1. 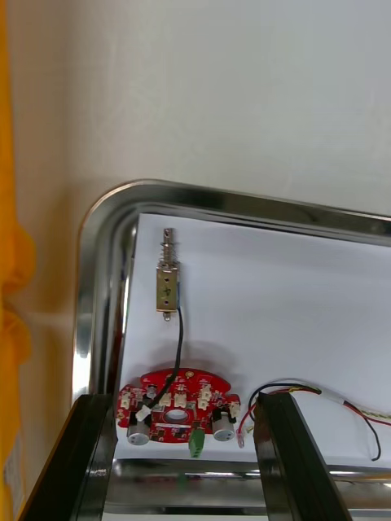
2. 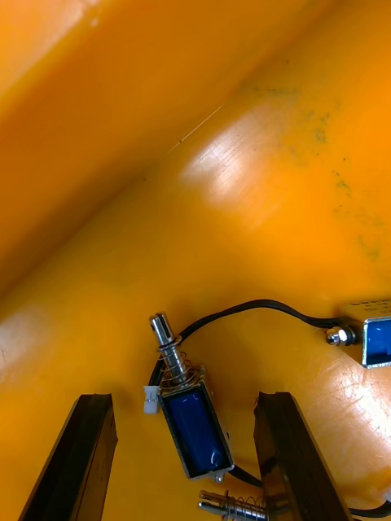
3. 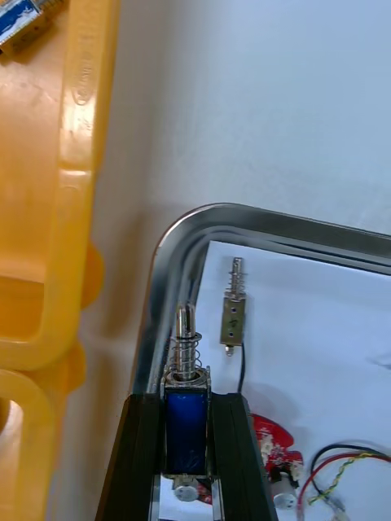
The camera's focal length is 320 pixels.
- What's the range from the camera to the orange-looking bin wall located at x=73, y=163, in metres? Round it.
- about 0.13 m
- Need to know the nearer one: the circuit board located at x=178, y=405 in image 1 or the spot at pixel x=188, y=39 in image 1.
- the spot at pixel x=188, y=39 in image 1
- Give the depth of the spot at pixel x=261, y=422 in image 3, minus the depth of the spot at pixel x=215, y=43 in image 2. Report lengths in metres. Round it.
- 0.14 m
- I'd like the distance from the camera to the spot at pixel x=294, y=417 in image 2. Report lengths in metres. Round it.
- about 0.09 m
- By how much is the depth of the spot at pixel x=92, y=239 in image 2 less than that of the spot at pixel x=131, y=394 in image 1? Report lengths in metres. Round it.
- 0.12 m
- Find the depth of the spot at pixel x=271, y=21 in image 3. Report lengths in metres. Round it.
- about 0.18 m
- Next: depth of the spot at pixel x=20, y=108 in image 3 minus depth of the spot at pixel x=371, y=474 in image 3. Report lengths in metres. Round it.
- about -0.04 m
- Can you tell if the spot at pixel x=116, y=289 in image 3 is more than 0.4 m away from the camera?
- no
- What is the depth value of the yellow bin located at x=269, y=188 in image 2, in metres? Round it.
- about 0.10 m
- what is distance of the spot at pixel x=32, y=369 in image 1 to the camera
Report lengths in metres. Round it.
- about 0.23 m
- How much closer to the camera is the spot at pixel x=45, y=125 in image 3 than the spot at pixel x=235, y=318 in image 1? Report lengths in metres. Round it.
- 0.04 m
